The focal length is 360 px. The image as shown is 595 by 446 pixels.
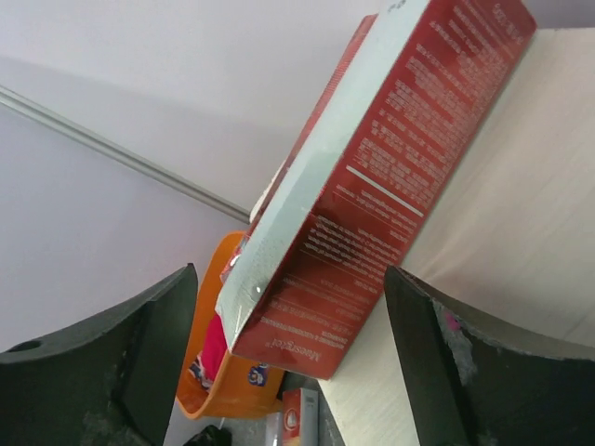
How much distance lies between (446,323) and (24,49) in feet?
2.389

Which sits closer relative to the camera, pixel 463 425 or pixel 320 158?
pixel 463 425

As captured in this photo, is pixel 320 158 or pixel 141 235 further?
pixel 141 235

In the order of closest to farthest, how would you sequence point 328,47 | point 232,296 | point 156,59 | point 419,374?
point 419,374 → point 232,296 → point 328,47 → point 156,59

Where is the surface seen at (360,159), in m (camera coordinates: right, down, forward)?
(0.027, -0.027, 0.152)

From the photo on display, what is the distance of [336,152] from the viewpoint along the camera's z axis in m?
0.153

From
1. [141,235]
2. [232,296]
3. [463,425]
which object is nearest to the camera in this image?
[463,425]

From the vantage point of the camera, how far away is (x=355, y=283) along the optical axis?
0.552ft

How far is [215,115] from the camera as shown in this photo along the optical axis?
552mm

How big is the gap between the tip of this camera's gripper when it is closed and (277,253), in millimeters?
12

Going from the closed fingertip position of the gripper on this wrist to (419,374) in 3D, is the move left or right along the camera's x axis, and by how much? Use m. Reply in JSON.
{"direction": "right", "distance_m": 0.040}

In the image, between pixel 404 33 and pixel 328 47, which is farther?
pixel 328 47

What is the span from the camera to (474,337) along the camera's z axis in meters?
0.077

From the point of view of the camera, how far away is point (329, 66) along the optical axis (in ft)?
1.213

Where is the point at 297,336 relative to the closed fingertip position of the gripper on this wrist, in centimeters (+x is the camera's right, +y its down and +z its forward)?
(0.2, 3.1, 1.7)

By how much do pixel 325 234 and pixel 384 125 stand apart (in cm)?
5.2

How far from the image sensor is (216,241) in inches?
38.33

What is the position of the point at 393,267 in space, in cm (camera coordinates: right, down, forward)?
(3.8, 1.7, 14.2)

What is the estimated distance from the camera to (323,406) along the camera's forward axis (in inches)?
25.22

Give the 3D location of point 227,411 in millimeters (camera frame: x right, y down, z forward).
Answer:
(-128, 351, 676)

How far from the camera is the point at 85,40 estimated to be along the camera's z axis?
0.488m

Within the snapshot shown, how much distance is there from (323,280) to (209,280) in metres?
0.791

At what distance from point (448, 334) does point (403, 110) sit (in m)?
0.098

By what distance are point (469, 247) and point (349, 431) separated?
9.4 centimetres

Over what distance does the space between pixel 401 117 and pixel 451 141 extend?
30 mm

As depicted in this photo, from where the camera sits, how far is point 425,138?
0.159 meters

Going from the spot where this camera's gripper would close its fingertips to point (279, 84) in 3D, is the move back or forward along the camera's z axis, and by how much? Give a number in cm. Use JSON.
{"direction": "forward", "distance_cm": 27.7}
